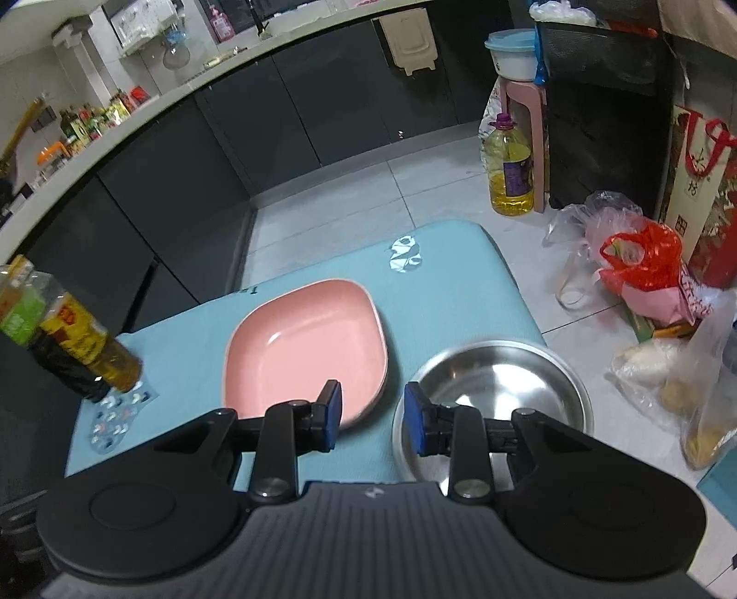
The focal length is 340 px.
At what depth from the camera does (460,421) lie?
0.087m

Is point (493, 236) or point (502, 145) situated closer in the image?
point (502, 145)

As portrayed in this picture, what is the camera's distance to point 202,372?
0.330 metres

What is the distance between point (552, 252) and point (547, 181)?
262 mm

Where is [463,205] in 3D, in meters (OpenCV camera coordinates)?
(0.345, -0.376, 1.215)

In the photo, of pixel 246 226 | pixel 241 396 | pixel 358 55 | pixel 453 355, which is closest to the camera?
pixel 453 355

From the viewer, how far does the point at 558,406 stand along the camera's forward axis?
0.637ft

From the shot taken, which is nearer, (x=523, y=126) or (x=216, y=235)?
(x=523, y=126)

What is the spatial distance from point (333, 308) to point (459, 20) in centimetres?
147.1

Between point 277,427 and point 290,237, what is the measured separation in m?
1.424

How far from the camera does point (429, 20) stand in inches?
41.00

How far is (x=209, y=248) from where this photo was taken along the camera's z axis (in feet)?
3.722

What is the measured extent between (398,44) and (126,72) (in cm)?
146.1

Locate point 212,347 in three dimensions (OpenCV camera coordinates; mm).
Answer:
(-175, 46, 350)

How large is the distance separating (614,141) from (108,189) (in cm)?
127.5

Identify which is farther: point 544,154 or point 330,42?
point 330,42

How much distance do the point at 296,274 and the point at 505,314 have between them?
0.749 ft

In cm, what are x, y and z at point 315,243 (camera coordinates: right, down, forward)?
(-21.9, -24.8, 134.2)

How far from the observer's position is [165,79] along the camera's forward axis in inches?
56.17

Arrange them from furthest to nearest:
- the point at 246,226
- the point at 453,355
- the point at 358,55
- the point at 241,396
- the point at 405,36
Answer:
1. the point at 246,226
2. the point at 358,55
3. the point at 405,36
4. the point at 241,396
5. the point at 453,355

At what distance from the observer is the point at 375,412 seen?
0.812ft

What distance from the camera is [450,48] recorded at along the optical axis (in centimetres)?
114.2

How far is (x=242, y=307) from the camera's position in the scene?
1.223ft
